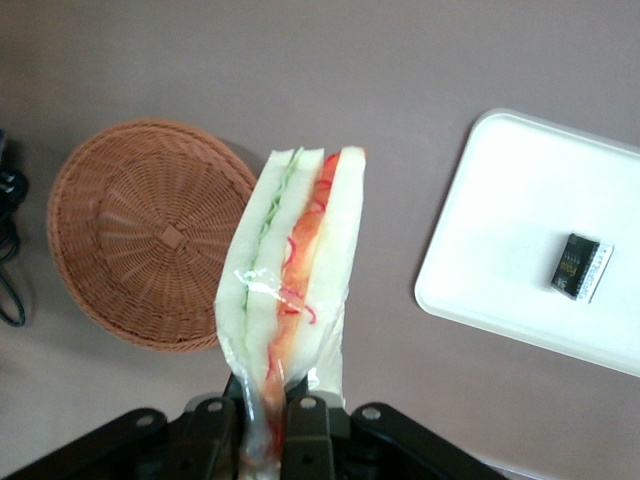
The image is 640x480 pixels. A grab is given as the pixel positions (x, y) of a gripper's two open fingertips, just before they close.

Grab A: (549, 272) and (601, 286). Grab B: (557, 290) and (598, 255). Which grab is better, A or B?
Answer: A

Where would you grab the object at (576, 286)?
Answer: [[554, 254], [602, 284]]

